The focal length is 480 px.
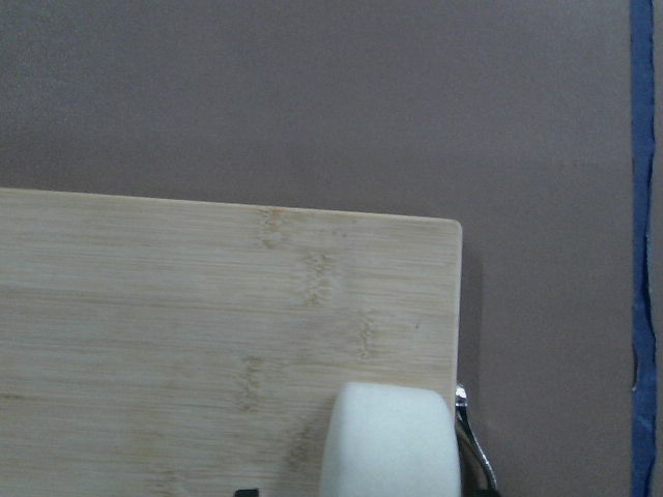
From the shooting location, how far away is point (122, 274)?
171 mm

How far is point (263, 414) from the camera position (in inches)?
6.56

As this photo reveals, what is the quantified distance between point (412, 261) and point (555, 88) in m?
0.096

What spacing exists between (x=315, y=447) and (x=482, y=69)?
0.159m

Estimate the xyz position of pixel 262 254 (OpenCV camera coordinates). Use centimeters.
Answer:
(-2.5, 0.1, 17.2)

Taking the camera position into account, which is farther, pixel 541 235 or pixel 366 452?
pixel 541 235

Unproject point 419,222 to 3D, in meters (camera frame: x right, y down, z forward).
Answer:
(0.031, -0.011, 0.174)

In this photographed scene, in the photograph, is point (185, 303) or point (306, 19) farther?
point (306, 19)

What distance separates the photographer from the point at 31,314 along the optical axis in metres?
0.170

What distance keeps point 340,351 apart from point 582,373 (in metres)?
0.095

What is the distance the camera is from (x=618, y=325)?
186 millimetres

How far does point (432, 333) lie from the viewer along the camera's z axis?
17.0cm

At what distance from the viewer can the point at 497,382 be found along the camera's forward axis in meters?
0.183

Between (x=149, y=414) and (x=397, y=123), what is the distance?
142 millimetres

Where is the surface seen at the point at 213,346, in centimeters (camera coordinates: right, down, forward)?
(-4.1, 3.3, 16.9)

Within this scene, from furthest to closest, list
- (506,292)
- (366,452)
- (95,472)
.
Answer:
1. (506,292)
2. (95,472)
3. (366,452)

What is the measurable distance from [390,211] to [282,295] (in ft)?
0.179

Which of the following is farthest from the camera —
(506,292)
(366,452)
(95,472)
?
(506,292)

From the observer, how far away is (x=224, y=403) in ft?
0.548

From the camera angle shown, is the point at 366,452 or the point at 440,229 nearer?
the point at 366,452

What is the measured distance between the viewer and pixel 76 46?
19.5cm

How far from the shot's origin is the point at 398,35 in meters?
0.197
